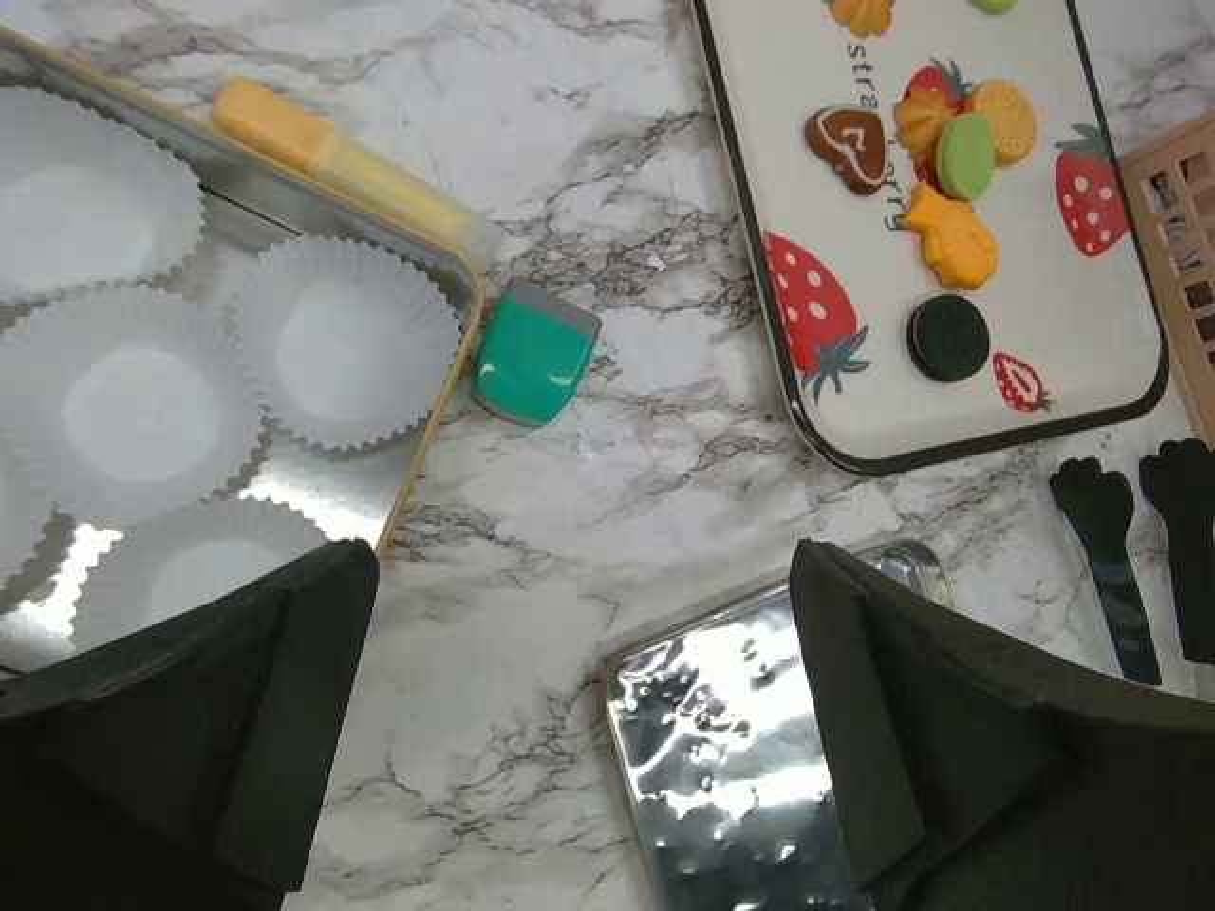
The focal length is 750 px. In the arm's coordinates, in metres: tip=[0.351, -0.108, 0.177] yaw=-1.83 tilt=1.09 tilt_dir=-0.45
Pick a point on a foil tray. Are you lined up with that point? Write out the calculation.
Foil tray: pixel (710, 706)
Spot straight below the gripper: (462, 583)
Offset right in the picture ≈ 0.110 m
Offset up in the picture ≈ -0.053 m
Picture right, in the arm's axes = (cos(yaw), sin(yaw)) = (cos(-1.83), sin(-1.83)) = (-0.256, -0.967)
Picture up, in the arm's axes = (-sin(yaw), cos(yaw)) = (0.967, -0.256)
Move = offset right × picture right + offset up × picture up = 0.110 × (-0.256, -0.967) + (-0.053) × (0.967, -0.256) = (-0.079, -0.093) m
Goal = tip + move = (0.351, -0.108) + (-0.079, -0.093) = (0.272, -0.201) m
Distance to move = √((-0.079)² + (-0.093)²) = 0.122 m
Lined up (within 0.02 m)? 0.122 ≥ 0.02, so no
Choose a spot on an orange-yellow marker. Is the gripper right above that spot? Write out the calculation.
Orange-yellow marker: pixel (255, 114)
Spot straight below the gripper: (462, 583)
Offset right in the picture ≈ -0.088 m
Offset up in the picture ≈ 0.175 m
Picture right, in the arm's axes = (cos(yaw), sin(yaw)) = (cos(-1.83), sin(-1.83)) = (-0.256, -0.967)
Picture up, in the arm's axes = (-sin(yaw), cos(yaw)) = (0.967, -0.256)
Move = offset right × picture right + offset up × picture up = -0.088 × (-0.256, -0.967) + 0.175 × (0.967, -0.256) = (0.192, 0.040) m
Goal = tip + move = (0.351, -0.108) + (0.192, 0.040) = (0.543, -0.068) m
Distance to move = √(0.192² + 0.040²) = 0.196 m
Lined up (within 0.02 m)? 0.196 ≥ 0.02, so no
